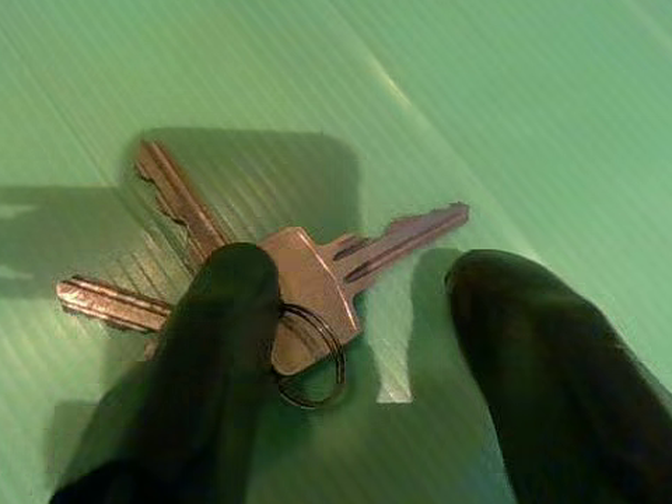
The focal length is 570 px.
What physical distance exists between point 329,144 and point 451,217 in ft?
0.097

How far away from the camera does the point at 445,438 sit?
0.107 m

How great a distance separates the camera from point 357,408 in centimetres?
10.7

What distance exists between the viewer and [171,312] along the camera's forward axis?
0.101m

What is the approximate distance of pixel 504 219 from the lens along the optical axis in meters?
0.120

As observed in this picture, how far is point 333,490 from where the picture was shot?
10.4 centimetres

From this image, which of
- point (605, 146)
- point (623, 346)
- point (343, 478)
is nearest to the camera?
point (623, 346)

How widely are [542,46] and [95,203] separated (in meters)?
0.104

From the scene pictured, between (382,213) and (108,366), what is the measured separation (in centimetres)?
6.1

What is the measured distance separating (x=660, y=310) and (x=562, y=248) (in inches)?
0.94

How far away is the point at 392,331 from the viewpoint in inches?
4.36

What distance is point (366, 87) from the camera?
12.4 centimetres

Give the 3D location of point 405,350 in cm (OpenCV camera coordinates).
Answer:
(1.3, 1.9, 11.0)

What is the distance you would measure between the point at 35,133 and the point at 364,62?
0.235ft

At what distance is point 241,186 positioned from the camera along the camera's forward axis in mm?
116

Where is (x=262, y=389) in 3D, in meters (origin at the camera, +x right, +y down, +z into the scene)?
(-0.013, 0.025, 0.103)

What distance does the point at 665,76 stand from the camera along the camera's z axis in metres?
0.131

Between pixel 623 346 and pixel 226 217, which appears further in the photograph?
pixel 226 217

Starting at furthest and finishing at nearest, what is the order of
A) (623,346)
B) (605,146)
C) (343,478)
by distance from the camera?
(605,146) > (343,478) > (623,346)

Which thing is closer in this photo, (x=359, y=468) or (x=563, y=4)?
(x=359, y=468)

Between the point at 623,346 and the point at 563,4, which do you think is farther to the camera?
the point at 563,4

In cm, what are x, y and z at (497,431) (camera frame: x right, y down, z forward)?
(2.7, 3.0, 9.5)

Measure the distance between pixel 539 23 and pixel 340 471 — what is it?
0.108 metres
